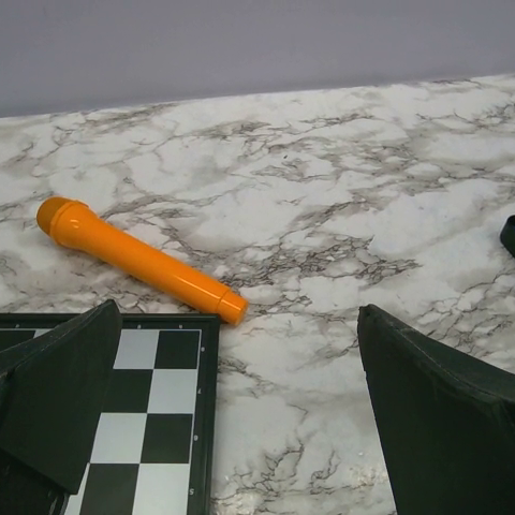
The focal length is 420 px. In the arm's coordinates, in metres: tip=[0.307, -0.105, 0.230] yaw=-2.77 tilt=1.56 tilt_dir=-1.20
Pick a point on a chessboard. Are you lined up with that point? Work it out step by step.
Chessboard: at (150, 460)
Where the gripper would land if it went straight down: (245, 465)
Error right in the picture ≈ -0.067 m
Error up in the picture ≈ -0.002 m
Picture right, in the arm's axes = (cos(yaw), sin(yaw)) = (cos(-2.77), sin(-2.77)) = (-0.932, -0.363)
Picture up, in the arm's axes = (-sin(yaw), cos(yaw)) = (0.363, -0.932)
Move = error right × picture right + error up × picture up = -0.067 × (-0.932, -0.363) + (-0.002) × (0.363, -0.932) = (0.062, 0.026) m
Goal = tip + move = (0.307, -0.105) + (0.062, 0.026) = (0.369, -0.079) m
Distance to move = √(0.062² + 0.026²) = 0.067 m
Lined up (within 0.02 m)? 0.067 ≥ 0.02, so no
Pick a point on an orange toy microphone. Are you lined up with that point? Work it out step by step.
Orange toy microphone: at (70, 222)
Where the gripper would land if it went straight down: (245, 465)
Error right in the picture ≈ -0.171 m
Error up in the picture ≈ 0.206 m
Picture right, in the arm's axes = (cos(yaw), sin(yaw)) = (cos(-2.77), sin(-2.77)) = (-0.932, -0.363)
Picture up, in the arm's axes = (-sin(yaw), cos(yaw)) = (0.363, -0.932)
Move = error right × picture right + error up × picture up = -0.171 × (-0.932, -0.363) + 0.206 × (0.363, -0.932) = (0.234, -0.130) m
Goal = tip + move = (0.307, -0.105) + (0.234, -0.130) = (0.541, -0.235) m
Distance to move = √(0.234² + (-0.130)²) = 0.268 m
Lined up (within 0.02 m)? 0.268 ≥ 0.02, so no
